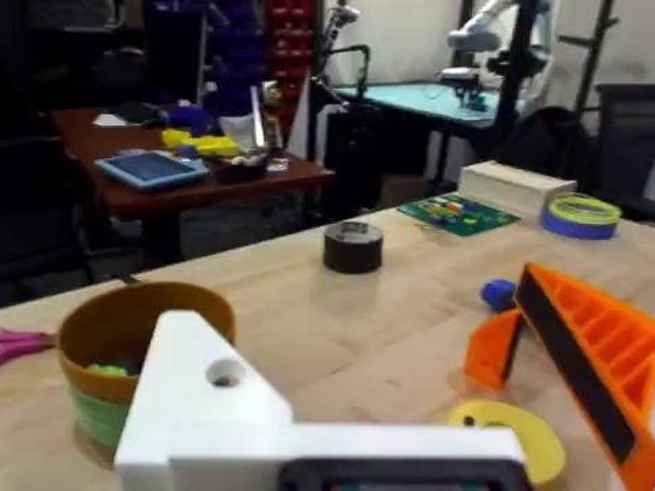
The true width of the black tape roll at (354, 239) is 8.0 cm.
